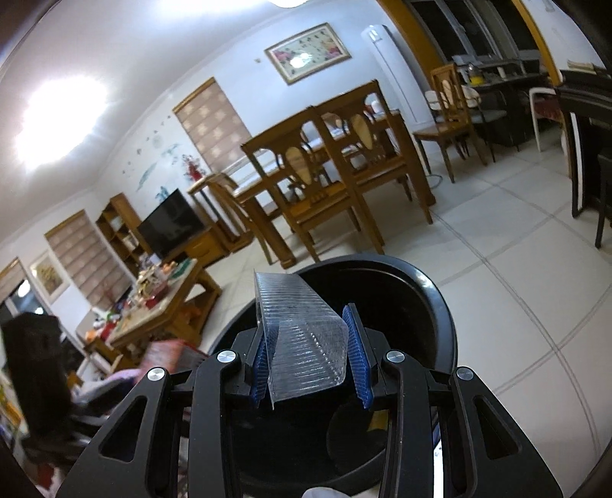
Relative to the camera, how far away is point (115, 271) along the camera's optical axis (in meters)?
3.321

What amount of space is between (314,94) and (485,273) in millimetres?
2933

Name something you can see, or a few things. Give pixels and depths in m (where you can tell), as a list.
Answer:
- TV (170, 222): 3.156 m
- clear ribbed plastic tray (298, 329)
- cluttered wooden coffee table (160, 306): 1.579 m

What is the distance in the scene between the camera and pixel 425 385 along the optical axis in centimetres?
6.3

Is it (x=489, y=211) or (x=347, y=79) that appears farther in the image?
(x=347, y=79)

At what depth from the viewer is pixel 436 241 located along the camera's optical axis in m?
1.305

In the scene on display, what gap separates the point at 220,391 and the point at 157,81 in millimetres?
3691

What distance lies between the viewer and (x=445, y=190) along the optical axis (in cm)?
167.6

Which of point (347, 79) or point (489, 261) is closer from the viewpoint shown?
point (489, 261)

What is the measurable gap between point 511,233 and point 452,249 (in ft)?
1.308

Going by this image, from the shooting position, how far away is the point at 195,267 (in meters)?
2.093

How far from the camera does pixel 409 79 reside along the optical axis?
6.859ft

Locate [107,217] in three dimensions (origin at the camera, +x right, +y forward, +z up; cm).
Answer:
(-361.7, 308.1, 68.9)

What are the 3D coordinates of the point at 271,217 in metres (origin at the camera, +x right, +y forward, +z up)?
(-0.313, 1.983, 0.332)

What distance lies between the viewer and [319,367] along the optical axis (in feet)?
0.351

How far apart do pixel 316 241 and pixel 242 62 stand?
8.958ft

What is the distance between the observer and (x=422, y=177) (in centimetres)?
148.2
